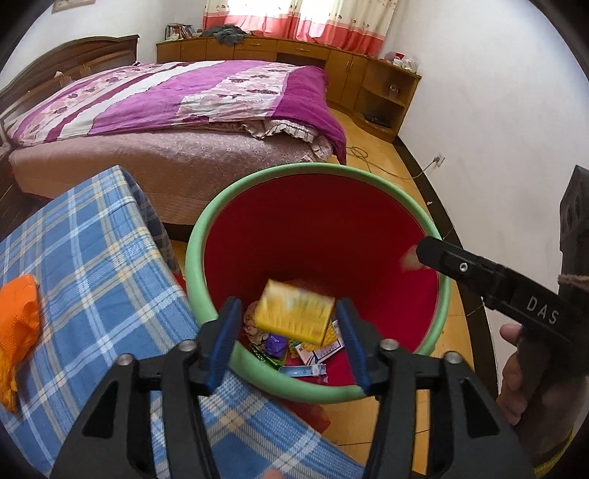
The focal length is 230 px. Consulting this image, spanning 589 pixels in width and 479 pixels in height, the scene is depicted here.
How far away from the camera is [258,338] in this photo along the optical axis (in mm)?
338

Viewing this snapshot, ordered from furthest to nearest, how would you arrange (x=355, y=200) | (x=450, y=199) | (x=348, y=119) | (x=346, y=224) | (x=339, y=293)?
1. (x=348, y=119)
2. (x=450, y=199)
3. (x=339, y=293)
4. (x=346, y=224)
5. (x=355, y=200)

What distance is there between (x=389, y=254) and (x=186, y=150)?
1.769 feet

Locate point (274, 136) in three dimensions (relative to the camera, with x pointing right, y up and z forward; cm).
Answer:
(-4.4, 27.4, 53.0)

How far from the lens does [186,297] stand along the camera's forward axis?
16.4 cm

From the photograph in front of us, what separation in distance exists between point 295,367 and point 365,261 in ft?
0.653

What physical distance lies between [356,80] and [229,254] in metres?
2.647

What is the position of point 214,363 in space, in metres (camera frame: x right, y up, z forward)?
(-0.027, -0.041, 0.066)

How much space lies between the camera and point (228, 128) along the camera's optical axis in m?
0.533

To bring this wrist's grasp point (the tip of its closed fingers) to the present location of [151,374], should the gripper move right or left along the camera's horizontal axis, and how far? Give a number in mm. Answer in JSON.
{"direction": "left", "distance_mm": 49}

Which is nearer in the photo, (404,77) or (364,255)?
(364,255)

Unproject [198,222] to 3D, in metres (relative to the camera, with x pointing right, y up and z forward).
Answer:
(-0.077, 0.017, 0.176)

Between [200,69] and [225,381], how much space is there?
167.9cm

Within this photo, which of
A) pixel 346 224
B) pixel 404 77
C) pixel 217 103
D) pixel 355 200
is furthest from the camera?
pixel 404 77

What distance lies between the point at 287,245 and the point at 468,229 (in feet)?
3.743

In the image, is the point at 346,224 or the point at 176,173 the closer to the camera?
the point at 346,224

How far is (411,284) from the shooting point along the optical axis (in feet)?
0.768

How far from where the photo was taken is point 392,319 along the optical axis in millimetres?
246

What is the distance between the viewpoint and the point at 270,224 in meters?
0.287

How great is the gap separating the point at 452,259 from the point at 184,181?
628 mm

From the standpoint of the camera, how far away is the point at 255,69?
3.634ft

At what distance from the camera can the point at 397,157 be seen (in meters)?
1.783

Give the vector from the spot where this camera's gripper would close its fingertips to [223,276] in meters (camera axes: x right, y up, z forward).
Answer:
(-0.071, 0.001, 0.098)

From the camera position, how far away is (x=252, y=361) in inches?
4.69

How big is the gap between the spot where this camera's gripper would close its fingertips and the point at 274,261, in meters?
0.223

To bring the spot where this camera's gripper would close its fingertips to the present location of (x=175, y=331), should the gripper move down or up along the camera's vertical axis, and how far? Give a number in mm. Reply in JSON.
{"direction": "down", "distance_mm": 31}

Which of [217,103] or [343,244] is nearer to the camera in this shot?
[343,244]
